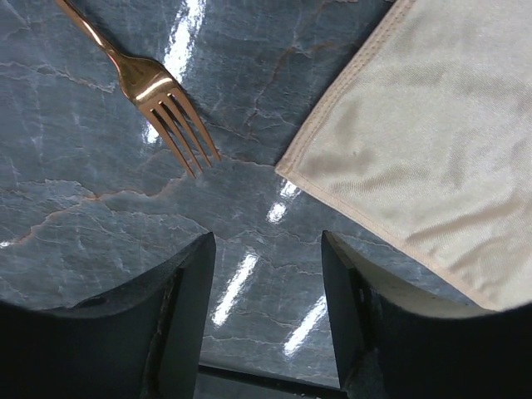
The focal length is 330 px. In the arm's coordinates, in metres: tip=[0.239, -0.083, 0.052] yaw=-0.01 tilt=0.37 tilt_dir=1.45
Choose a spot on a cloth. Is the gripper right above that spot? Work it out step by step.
Cloth: pixel (414, 145)
Where the gripper would land: (264, 194)
Error right in the image: about 0.082 m
Error up in the image: about 0.029 m
Image right, in the arm's axes = (cos(yaw), sin(yaw)) = (cos(-0.01), sin(-0.01)) = (1.000, -0.010)
Image up, in the arm's axes = (-sin(yaw), cos(yaw)) = (0.010, 1.000)
Move = error right * image right + error up * image up = 0.082 * (1.000, -0.010) + 0.029 * (0.010, 1.000) = (0.082, 0.028) m
Target = tip + move = (0.239, -0.083) + (0.082, 0.028) = (0.321, -0.055) m
Length of the move = sqrt(0.082^2 + 0.028^2) = 0.087 m
Lined up (within 0.02 m)? 0.087 >= 0.02, so no
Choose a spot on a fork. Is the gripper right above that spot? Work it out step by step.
Fork: pixel (148, 85)
Where the gripper would land: (264, 194)
Error right in the image: about -0.054 m
Error up in the image: about 0.062 m
Image right, in the arm's axes = (cos(yaw), sin(yaw)) = (cos(-0.01), sin(-0.01)) = (1.000, -0.010)
Image up, in the arm's axes = (-sin(yaw), cos(yaw)) = (0.010, 1.000)
Move = error right * image right + error up * image up = -0.054 * (1.000, -0.010) + 0.062 * (0.010, 1.000) = (-0.053, 0.063) m
Target = tip + move = (0.239, -0.083) + (-0.053, 0.063) = (0.186, -0.020) m
Length of the move = sqrt((-0.053)^2 + 0.063^2) = 0.082 m
Lined up (within 0.02 m)? 0.082 >= 0.02, so no
